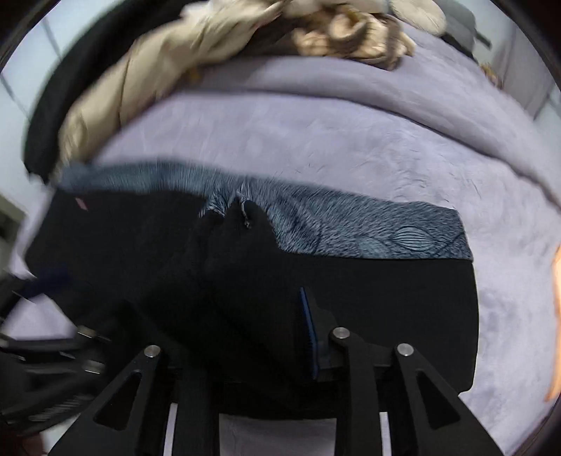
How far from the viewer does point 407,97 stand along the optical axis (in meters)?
0.20

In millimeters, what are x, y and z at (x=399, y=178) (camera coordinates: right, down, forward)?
(120, -59, 180)

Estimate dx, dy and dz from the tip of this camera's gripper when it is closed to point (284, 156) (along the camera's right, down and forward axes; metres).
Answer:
(0.007, -0.116, 0.070)

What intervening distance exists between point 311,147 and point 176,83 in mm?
241

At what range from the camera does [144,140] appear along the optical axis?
23.1cm

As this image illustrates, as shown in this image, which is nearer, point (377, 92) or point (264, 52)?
point (377, 92)

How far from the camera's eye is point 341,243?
6.08 inches

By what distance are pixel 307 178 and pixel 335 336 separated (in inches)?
5.87

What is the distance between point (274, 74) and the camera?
0.24 meters

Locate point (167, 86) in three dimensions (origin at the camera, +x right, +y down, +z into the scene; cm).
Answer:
(-16.0, -22.4, 23.0)

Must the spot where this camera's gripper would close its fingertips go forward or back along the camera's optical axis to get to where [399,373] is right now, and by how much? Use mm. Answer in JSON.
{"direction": "back", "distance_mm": 76}

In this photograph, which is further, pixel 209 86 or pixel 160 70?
pixel 209 86

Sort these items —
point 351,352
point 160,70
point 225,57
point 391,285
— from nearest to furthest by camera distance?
point 351,352, point 391,285, point 160,70, point 225,57

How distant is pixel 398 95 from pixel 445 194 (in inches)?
5.87

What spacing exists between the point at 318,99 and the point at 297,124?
0.07 meters

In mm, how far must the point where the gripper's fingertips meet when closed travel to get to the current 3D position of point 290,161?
130

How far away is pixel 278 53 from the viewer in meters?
0.26

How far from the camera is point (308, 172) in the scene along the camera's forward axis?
0.19 metres

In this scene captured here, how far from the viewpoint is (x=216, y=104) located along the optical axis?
0.24 m

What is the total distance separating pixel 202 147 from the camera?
0.21 m

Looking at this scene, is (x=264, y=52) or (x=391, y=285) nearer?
(x=391, y=285)

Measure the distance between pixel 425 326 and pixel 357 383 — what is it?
0.10 m

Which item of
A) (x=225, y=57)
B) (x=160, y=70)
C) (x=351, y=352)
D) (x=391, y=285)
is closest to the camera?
(x=351, y=352)

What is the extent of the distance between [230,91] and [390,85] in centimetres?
22.5

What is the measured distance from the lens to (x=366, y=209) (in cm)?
16.9

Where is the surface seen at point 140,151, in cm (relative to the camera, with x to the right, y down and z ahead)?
(-17.7, -11.3, 22.4)

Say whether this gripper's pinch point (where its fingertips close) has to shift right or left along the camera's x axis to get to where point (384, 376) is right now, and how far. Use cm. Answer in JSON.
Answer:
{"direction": "right", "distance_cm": 3.8}
